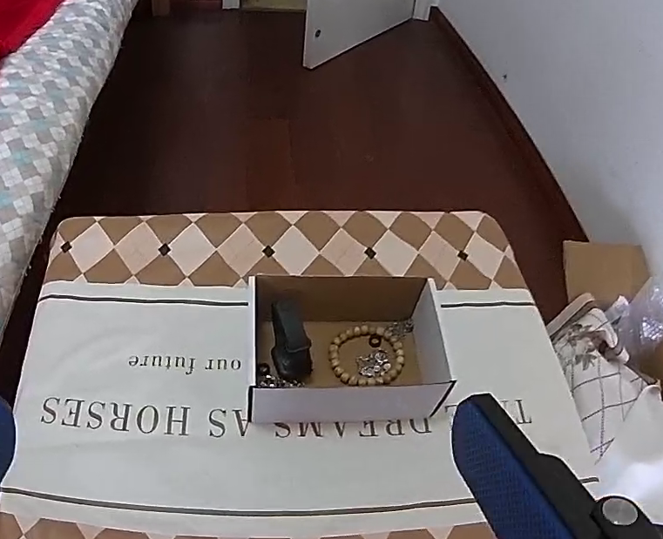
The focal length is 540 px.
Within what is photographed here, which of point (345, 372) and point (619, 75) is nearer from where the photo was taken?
point (345, 372)

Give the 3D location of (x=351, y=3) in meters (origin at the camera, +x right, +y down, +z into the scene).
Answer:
(0.105, -0.964, 1.793)

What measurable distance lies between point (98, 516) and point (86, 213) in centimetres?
99.4

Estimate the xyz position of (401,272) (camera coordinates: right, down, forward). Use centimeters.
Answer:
(8.2, 0.4, 62.6)

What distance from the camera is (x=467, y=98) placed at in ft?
5.987

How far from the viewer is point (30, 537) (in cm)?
36.2

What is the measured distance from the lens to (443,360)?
1.570 ft

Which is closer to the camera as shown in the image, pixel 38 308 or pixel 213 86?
pixel 38 308

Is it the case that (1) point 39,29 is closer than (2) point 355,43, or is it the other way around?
(1) point 39,29

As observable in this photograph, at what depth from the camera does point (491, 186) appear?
4.934 feet

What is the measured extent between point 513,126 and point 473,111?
182 mm

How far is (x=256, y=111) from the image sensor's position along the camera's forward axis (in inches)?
63.00

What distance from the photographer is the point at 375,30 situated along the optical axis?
6.713ft

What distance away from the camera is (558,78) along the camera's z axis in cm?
136.3

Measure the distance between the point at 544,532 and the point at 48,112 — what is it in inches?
34.43

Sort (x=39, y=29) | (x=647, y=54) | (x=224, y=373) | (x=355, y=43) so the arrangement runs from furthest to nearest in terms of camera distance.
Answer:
1. (x=355, y=43)
2. (x=647, y=54)
3. (x=39, y=29)
4. (x=224, y=373)

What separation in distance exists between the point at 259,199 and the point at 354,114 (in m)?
0.517

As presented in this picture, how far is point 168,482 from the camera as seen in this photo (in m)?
0.425

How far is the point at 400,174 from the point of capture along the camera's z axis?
1480 mm

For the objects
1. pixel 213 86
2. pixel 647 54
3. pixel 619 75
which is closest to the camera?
pixel 647 54

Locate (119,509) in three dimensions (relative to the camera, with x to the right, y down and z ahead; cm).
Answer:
(-17.2, 21.0, 39.9)

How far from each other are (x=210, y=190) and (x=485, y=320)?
92.2 cm

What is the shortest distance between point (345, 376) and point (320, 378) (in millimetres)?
25
